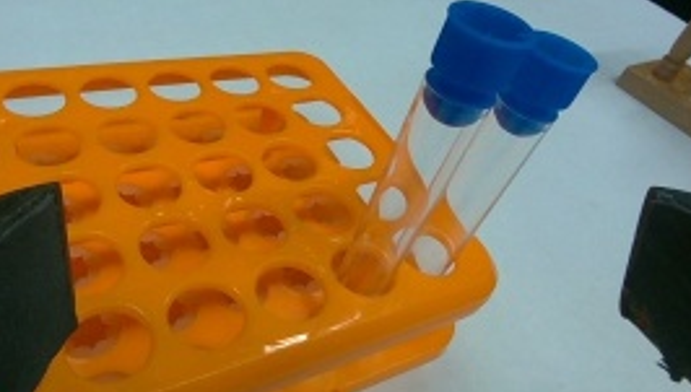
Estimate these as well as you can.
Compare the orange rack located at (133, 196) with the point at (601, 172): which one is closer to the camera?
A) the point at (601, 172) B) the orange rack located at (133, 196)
B) the orange rack located at (133, 196)

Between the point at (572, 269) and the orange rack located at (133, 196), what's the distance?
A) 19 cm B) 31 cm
A) 19 cm

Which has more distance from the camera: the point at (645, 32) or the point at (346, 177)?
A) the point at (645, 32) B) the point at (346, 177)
A) the point at (645, 32)

